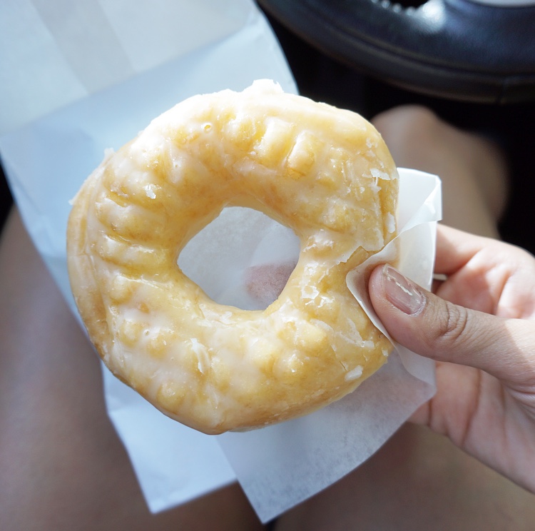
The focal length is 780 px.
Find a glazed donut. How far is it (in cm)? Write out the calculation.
Location: (190, 195)
Opposite edges: (170, 415), (298, 98)
Span in the image = sqrt((298 - 170)^2 + (415 - 98)^2) = 342 px
Real span: about 9.8 cm
Distance from the camera = focal length * real span / span in the image = 780 * 9.8 / 342 = 22.4 cm
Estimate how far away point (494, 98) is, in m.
0.32
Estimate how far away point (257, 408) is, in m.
0.22
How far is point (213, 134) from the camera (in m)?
0.22
